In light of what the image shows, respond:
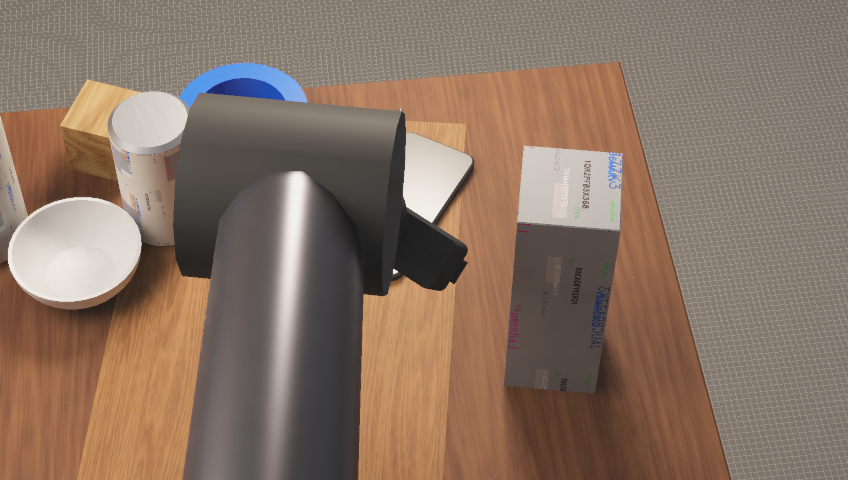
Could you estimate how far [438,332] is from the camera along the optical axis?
1347 mm

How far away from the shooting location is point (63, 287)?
136.6 centimetres

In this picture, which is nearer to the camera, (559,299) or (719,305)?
(559,299)

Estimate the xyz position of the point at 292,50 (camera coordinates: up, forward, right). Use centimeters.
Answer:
(31.5, 284.4, -21.9)

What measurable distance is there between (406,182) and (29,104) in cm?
148.0

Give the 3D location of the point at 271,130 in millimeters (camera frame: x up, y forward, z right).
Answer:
(61, 945, -84)

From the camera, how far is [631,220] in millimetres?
1420

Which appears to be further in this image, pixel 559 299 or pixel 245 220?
pixel 559 299

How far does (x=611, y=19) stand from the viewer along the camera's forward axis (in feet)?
9.50

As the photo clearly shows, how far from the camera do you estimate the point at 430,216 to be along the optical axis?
4.623ft

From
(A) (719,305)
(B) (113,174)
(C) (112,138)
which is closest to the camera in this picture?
(C) (112,138)

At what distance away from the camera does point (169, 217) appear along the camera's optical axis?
53.74 inches

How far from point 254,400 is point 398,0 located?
218.3 centimetres

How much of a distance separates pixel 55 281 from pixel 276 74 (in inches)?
10.11

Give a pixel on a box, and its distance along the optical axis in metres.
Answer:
(563,267), 1.193 metres

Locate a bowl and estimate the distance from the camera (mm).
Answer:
(75,252), 1388 mm

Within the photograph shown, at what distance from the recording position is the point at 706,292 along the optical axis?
2.54m

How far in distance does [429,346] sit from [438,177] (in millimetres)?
167

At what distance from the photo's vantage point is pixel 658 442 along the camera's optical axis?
1287mm
